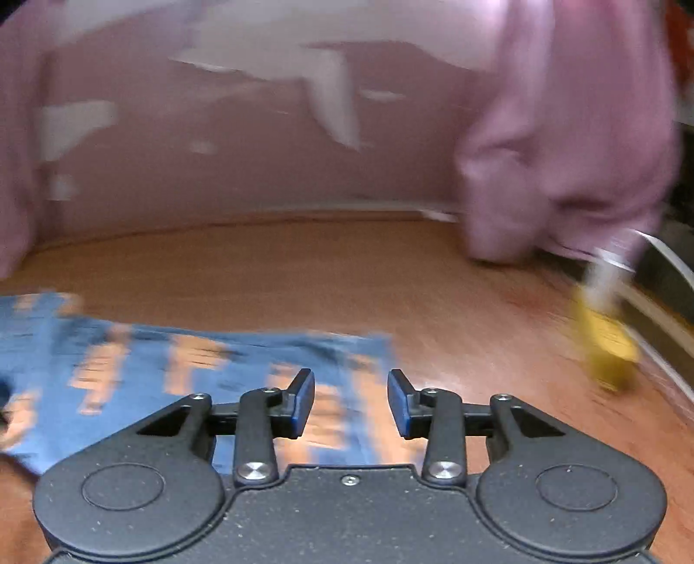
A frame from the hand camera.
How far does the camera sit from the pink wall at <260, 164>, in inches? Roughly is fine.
Looks like 22 inches.

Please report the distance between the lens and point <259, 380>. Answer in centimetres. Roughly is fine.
Estimated at 24 centimetres.

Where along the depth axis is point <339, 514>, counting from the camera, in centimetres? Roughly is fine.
Its depth is about 4 centimetres.

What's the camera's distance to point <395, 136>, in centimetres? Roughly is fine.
About 57 centimetres.

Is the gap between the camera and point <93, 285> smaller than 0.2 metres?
no

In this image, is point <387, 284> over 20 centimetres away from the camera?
yes

